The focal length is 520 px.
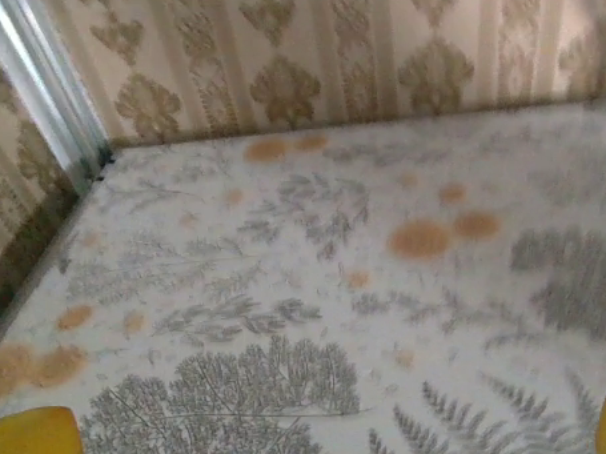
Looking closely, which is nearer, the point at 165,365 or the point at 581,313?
the point at 581,313

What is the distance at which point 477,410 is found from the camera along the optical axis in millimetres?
248

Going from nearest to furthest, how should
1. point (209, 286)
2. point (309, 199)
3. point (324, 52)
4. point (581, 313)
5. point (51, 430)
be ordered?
point (51, 430)
point (581, 313)
point (209, 286)
point (309, 199)
point (324, 52)

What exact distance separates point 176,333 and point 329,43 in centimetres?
28.5

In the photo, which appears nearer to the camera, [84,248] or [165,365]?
[165,365]

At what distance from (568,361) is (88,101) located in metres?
0.48

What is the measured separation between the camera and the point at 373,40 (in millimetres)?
453

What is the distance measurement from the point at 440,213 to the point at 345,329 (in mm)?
116

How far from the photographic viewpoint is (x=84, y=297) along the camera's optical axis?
365mm

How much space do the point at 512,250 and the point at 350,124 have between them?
9.24 inches

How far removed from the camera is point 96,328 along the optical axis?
34.0 centimetres

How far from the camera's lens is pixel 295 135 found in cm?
47.6

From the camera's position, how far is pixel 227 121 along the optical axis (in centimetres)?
52.3

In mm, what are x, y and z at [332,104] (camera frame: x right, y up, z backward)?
(28, 117, -497)

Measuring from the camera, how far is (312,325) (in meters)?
0.31

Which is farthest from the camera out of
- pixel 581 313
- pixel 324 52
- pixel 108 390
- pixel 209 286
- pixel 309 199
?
pixel 324 52

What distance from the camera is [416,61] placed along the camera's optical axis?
1.508 feet

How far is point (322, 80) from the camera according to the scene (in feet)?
1.58

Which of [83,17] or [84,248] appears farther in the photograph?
[83,17]

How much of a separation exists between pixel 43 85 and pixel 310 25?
0.823ft

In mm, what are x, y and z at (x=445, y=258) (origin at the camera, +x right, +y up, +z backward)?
(91, -20, -328)

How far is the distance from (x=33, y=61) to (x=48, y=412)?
468 millimetres

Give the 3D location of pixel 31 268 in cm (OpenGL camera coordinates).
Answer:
(-24.4, -3.7, -47.5)
